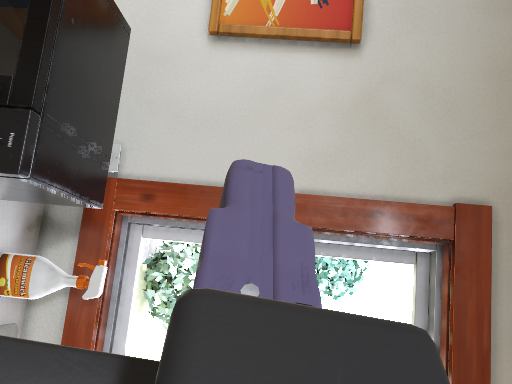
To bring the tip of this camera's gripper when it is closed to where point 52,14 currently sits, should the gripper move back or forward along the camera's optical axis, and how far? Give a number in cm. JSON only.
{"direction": "forward", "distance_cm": 67.8}

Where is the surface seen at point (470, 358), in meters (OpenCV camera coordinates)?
(0.539, 0.418, 1.214)

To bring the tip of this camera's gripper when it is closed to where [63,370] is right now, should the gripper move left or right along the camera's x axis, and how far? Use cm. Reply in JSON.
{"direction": "left", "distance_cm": 2.6}

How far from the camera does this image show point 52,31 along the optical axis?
2.758 ft

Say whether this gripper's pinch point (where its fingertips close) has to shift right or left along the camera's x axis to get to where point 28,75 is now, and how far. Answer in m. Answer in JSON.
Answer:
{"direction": "left", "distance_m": 0.380}

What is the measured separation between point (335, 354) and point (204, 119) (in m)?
1.383

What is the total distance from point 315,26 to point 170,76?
1.482 feet

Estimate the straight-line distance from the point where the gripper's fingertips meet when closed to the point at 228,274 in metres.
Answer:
0.057

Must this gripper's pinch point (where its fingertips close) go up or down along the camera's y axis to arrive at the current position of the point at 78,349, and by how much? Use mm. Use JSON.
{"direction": "down", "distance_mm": 21}

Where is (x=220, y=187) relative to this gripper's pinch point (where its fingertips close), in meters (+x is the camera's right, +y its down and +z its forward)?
(-0.098, -0.015, 1.186)

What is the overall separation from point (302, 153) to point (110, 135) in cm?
52.8

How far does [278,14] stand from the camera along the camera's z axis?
56.34 inches

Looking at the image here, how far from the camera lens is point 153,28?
1472 millimetres

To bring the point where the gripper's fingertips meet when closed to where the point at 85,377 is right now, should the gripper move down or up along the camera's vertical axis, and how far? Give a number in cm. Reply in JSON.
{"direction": "down", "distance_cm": 2.3}

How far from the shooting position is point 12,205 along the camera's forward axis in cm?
123.2

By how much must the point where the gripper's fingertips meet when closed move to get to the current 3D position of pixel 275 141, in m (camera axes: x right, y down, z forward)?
(0.056, -0.146, 1.221)

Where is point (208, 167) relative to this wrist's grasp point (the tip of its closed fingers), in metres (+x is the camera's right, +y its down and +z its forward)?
(-0.135, -0.072, 1.219)

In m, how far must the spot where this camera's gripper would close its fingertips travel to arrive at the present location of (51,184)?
0.810

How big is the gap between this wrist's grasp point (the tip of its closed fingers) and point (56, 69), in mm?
818

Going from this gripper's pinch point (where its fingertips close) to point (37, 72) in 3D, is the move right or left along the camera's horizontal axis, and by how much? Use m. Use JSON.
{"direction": "left", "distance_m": 0.365}
